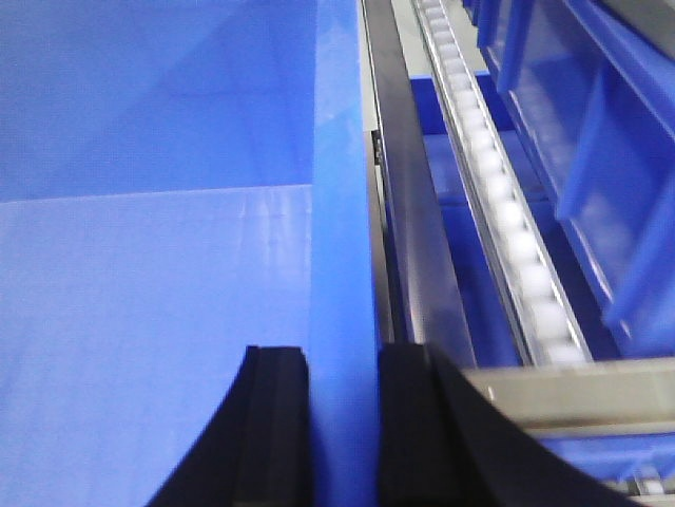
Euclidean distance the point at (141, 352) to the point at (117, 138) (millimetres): 123
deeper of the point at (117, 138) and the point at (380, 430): point at (117, 138)
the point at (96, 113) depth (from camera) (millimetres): 288
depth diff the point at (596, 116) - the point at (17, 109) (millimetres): 63
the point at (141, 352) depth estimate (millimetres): 287
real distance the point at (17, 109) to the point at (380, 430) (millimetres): 279
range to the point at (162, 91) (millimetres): 278
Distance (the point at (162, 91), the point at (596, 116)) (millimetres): 270
